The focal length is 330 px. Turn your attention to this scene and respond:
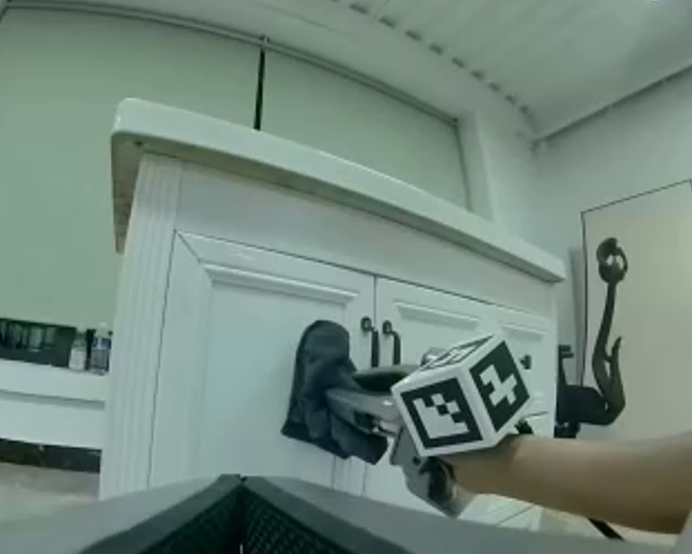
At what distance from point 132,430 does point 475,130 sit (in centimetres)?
307.1

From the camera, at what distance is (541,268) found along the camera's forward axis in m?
0.767

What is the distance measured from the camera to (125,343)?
0.270 m

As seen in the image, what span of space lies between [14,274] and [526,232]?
10.962 ft

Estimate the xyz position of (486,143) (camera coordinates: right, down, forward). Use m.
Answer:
(1.134, -1.041, 2.686)

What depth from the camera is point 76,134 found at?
121.9 centimetres

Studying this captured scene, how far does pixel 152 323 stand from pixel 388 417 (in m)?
0.243

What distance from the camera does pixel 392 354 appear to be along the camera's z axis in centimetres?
46.3

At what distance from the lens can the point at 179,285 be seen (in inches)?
12.44

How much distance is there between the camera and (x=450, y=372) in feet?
0.770

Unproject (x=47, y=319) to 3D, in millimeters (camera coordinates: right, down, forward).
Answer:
(-1207, 153, 1013)

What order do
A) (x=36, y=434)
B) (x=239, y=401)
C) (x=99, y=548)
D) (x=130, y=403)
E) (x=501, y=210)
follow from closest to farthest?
1. (x=99, y=548)
2. (x=130, y=403)
3. (x=239, y=401)
4. (x=36, y=434)
5. (x=501, y=210)

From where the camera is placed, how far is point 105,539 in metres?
0.049

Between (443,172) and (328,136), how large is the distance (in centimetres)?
100.1

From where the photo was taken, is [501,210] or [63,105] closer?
[63,105]

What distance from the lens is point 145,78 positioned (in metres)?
1.472

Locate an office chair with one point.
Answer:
(610,332)

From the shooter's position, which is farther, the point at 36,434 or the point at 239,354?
the point at 36,434
